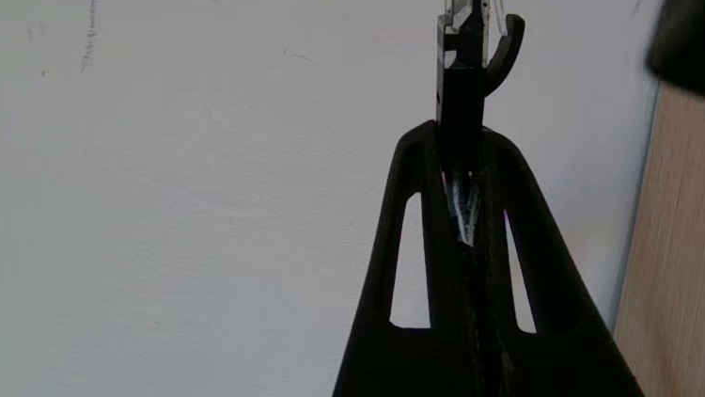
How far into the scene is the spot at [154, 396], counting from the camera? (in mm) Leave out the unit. 334
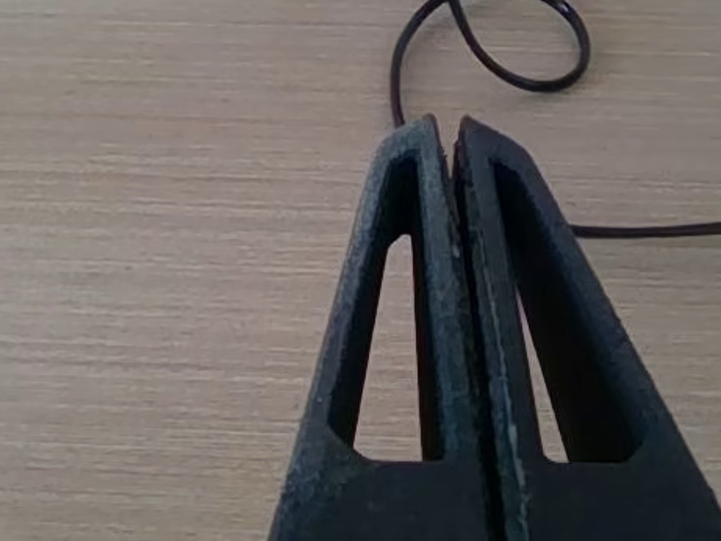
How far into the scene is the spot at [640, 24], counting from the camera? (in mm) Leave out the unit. 380
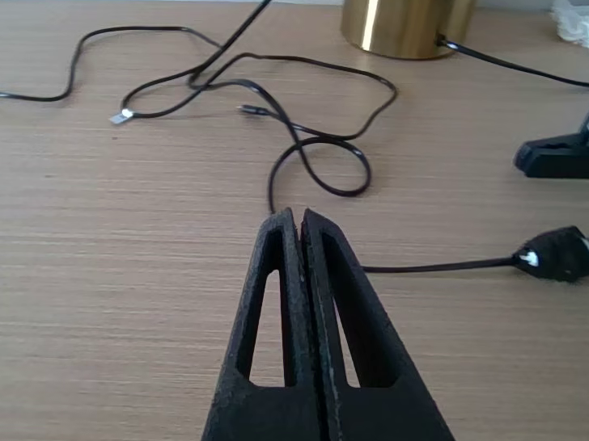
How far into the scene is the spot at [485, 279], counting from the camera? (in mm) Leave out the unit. 321
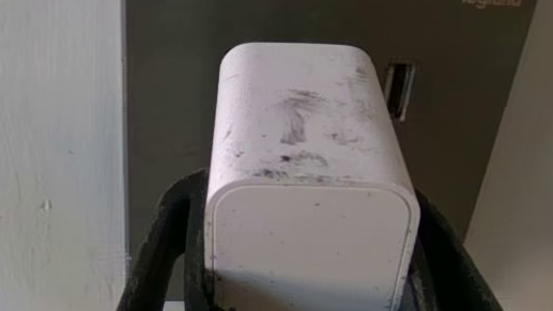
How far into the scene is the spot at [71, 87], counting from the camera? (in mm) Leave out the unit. 160
